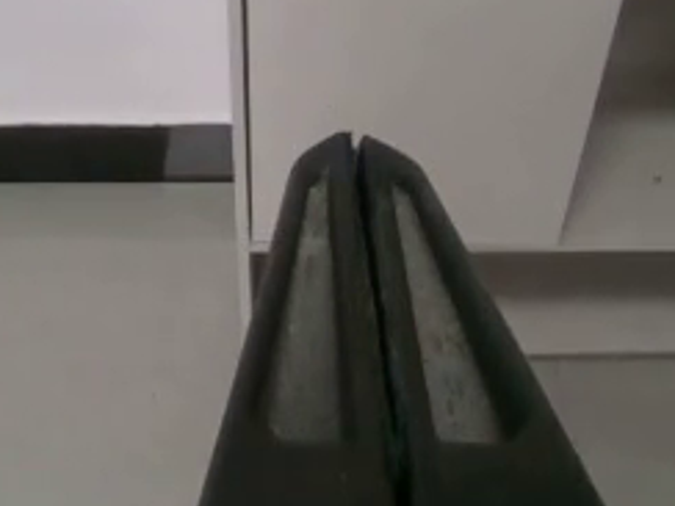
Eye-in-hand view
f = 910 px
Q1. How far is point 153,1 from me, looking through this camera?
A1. About 0.755 m

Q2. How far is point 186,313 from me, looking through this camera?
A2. About 0.752 m

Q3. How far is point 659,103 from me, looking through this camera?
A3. About 0.770 m

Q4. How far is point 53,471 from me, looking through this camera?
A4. About 0.638 m

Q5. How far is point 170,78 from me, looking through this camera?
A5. About 0.804 m

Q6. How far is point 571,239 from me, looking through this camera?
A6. About 0.662 m

